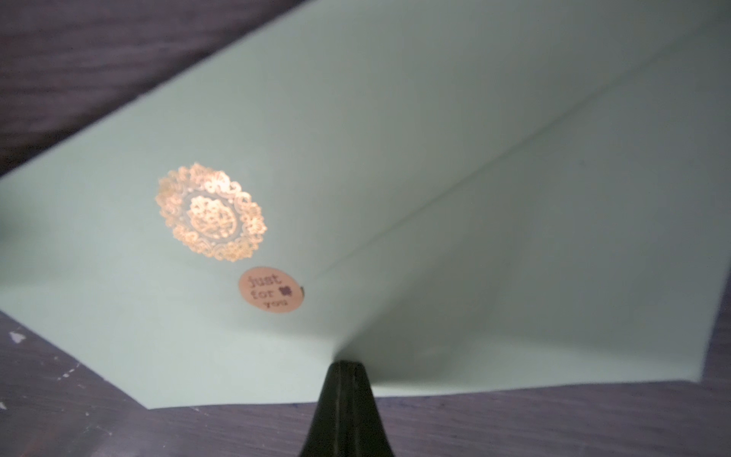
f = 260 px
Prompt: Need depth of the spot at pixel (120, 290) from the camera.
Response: 89 mm

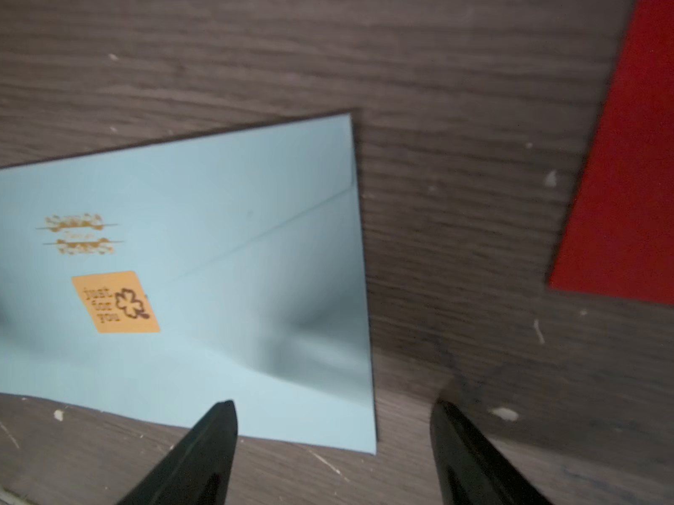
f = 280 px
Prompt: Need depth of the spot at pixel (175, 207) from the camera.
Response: 95 mm

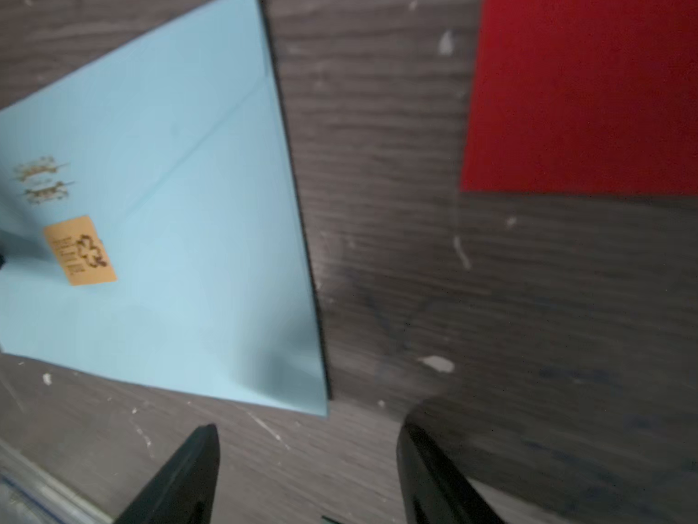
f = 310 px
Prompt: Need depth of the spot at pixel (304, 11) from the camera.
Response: 65 mm

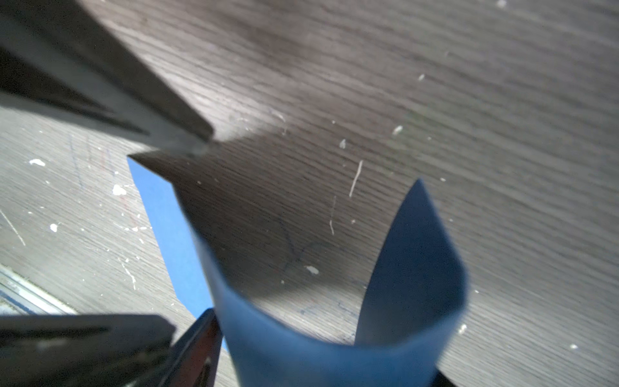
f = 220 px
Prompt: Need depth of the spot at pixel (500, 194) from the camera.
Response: 81 mm

